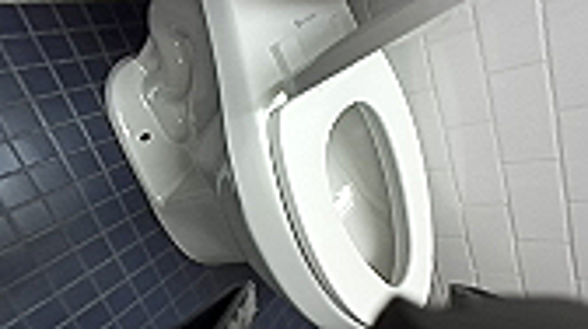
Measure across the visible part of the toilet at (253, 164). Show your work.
Actual size ~ 51.8 cm
Endpoints: (131, 164), (421, 164)
Size in pixels = 421 - 131 = 290 px
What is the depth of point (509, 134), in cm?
51.8
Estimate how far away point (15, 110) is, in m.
0.49
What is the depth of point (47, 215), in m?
0.50
